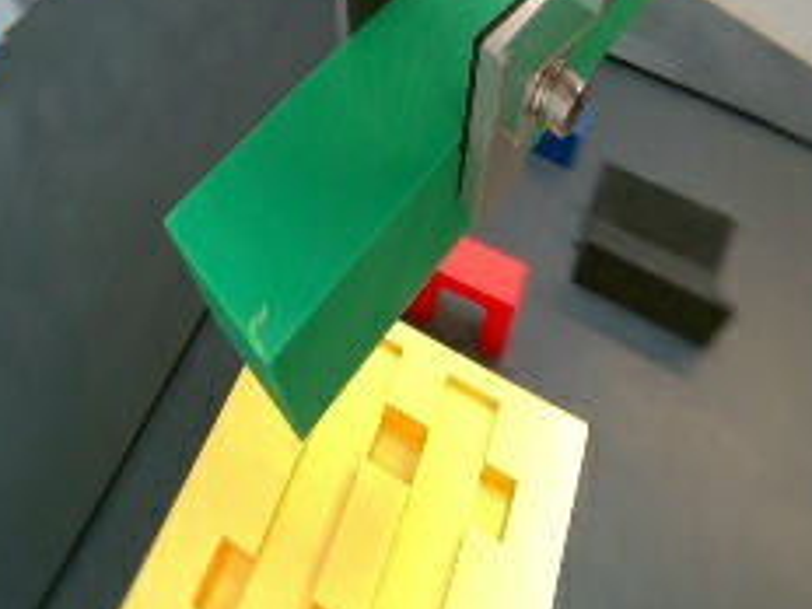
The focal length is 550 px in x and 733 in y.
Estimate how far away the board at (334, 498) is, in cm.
35.1
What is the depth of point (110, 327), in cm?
40.3
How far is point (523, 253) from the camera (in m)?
0.496
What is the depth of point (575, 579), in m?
0.378
